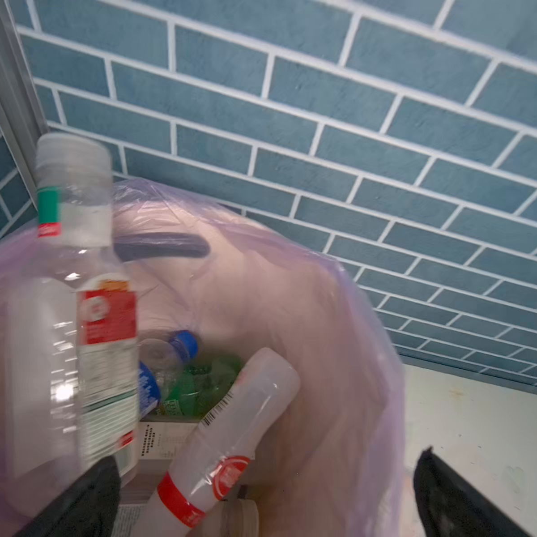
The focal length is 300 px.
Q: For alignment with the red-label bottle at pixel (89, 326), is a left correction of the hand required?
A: Yep.
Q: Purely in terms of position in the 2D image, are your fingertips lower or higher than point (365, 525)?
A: Higher.
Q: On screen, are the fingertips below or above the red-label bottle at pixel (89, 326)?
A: Below.
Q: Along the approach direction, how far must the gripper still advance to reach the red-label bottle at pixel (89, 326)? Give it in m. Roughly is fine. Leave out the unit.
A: 0.08
